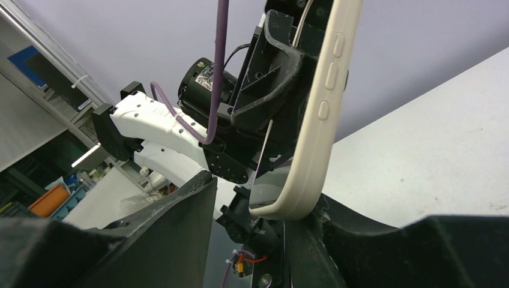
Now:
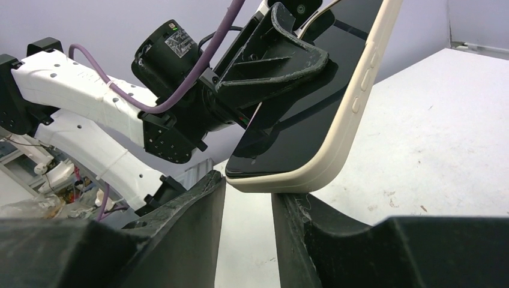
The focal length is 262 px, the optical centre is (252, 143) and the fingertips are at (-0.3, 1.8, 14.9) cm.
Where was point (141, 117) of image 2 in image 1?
[201, 145]
